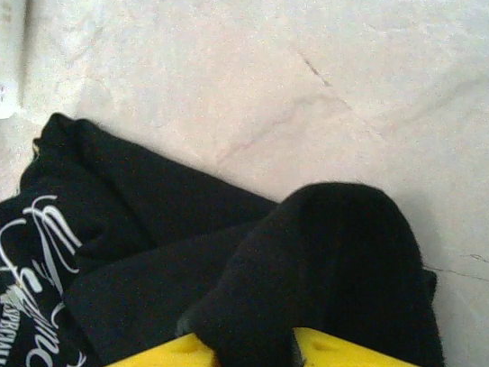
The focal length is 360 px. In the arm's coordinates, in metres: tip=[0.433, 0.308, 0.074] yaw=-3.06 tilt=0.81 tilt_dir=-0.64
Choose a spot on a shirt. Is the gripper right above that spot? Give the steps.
Shirt: at (326, 257)
Spot straight below the gripper: (316, 320)
Error right in the image ≈ 0.007 m
Error up in the image ≈ 0.022 m
Image right, in the arm's axes = (cos(yaw), sin(yaw)) = (cos(-3.06), sin(-3.06)) = (-0.997, -0.082)
Image up, in the arm's axes = (-sin(yaw), cos(yaw)) = (0.082, -0.997)
Move = error right * image right + error up * image up = 0.007 * (-0.997, -0.082) + 0.022 * (0.082, -0.997) = (-0.005, -0.023) m
Goal = tip + move = (0.433, 0.308) + (-0.005, -0.023) = (0.428, 0.285) m
Distance to move = sqrt((-0.005)^2 + (-0.023)^2) = 0.024 m
Lined up (within 0.02 m)? 0.024 >= 0.02, so no
